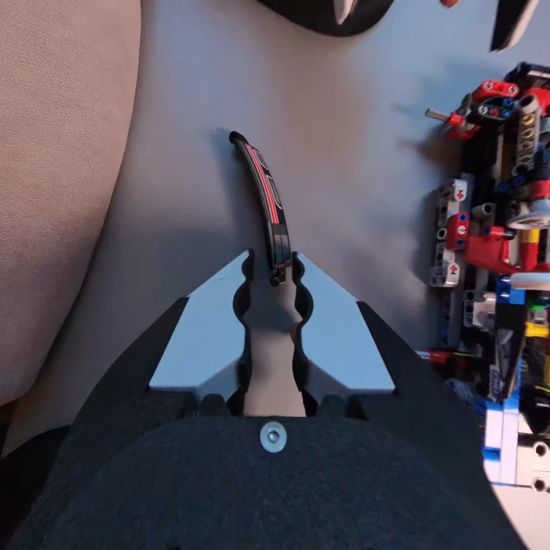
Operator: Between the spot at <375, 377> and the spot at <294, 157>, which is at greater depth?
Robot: Measured from the camera, the farther of the spot at <375, 377> and the spot at <294, 157> is the spot at <294, 157>.
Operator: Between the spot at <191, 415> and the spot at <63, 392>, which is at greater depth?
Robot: Measured from the camera, the farther of the spot at <191, 415> and the spot at <63, 392> is the spot at <63, 392>.
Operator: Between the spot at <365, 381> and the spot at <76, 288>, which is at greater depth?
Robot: Measured from the camera, the farther of the spot at <365, 381> and the spot at <76, 288> is the spot at <76, 288>.
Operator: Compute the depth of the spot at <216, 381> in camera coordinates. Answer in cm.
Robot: The camera's distance to the spot at <216, 381> comes out to 6.5 cm.
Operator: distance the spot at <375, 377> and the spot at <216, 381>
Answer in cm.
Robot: Straight-line distance, the spot at <375, 377> to the spot at <216, 381>: 4.5 cm.
